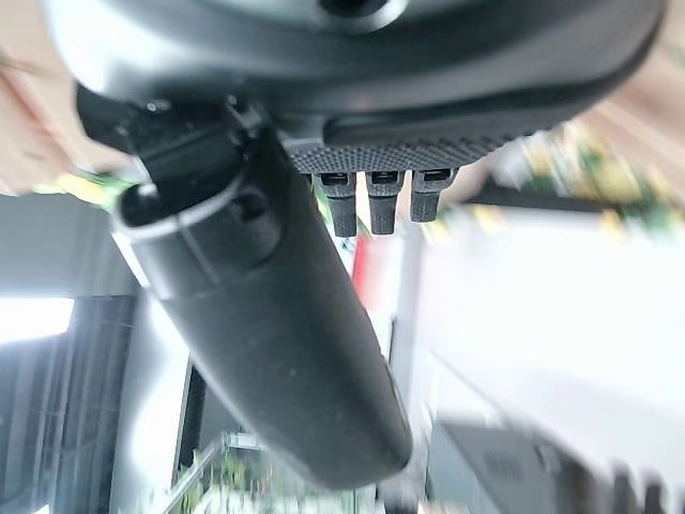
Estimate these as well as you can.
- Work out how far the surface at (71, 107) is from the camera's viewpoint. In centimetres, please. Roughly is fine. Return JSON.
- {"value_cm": 27}
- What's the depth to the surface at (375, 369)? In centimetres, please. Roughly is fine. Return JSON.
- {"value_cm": 8}
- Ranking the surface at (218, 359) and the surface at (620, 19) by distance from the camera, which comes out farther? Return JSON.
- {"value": "surface at (218, 359)"}
